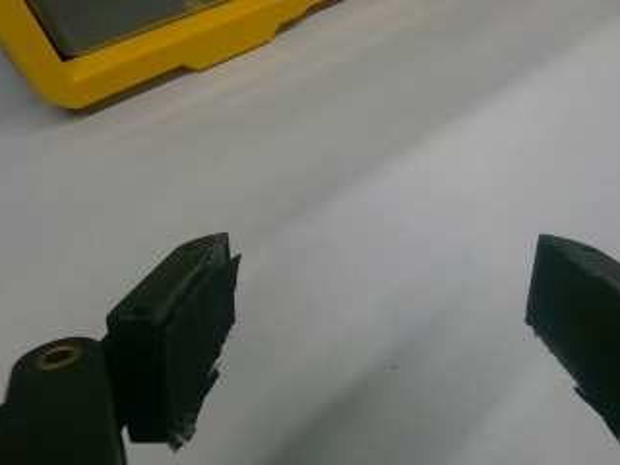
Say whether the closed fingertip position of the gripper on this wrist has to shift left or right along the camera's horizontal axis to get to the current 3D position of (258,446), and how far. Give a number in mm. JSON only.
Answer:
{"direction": "left", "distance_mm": 37}

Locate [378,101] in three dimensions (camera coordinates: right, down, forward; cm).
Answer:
(3.9, -7.4, 23.5)

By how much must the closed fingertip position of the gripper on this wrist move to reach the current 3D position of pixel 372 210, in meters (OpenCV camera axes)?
(0.010, -0.017, 0.086)

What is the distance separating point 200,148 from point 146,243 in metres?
0.058

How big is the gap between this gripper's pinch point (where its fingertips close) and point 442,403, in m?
0.075

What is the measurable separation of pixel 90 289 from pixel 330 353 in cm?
10.3

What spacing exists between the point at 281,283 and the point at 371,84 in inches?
5.29

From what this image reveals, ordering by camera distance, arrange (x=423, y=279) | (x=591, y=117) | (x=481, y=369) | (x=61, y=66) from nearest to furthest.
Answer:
(x=481, y=369) < (x=423, y=279) < (x=61, y=66) < (x=591, y=117)

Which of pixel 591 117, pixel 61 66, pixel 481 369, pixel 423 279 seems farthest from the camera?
pixel 591 117

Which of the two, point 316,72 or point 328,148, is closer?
point 328,148

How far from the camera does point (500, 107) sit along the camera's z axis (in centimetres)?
23.0

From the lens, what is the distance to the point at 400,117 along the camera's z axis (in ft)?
0.749

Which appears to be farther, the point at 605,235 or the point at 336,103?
the point at 336,103

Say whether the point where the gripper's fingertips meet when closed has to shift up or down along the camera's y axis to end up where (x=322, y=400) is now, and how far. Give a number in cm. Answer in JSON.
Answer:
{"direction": "down", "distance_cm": 5.5}

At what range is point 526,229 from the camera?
0.618 feet

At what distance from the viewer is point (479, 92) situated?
0.237 meters

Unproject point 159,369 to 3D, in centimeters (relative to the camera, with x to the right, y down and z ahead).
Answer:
(-2.4, 2.2, 6.9)

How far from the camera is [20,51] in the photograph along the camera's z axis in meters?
0.191

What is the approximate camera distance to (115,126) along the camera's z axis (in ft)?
0.753

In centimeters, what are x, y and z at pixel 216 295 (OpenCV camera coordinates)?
(-1.9, 1.3, 8.8)

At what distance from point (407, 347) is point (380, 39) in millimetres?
198

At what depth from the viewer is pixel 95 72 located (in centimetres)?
21.5

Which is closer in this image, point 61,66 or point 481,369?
point 481,369

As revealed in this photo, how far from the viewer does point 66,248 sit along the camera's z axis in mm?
191

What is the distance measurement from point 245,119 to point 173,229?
2.95 inches

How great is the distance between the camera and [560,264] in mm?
83
